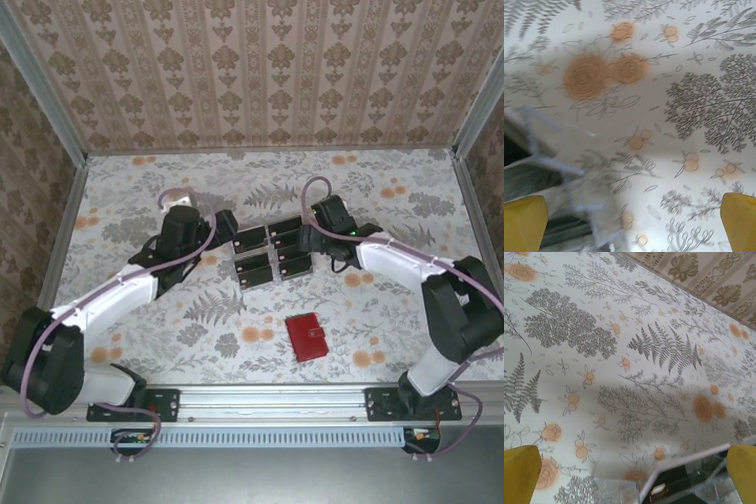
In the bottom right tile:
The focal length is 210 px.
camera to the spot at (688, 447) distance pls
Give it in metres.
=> The depth is 0.296 metres.
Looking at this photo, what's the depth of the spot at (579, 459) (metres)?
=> Roughly 0.222 metres from the viewpoint.
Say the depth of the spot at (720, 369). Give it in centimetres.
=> Roughly 40.4 centimetres from the viewpoint.
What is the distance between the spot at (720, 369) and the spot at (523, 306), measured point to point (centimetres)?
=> Approximately 35.5 centimetres.
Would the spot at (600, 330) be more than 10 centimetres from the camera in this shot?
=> yes
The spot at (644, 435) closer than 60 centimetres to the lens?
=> yes
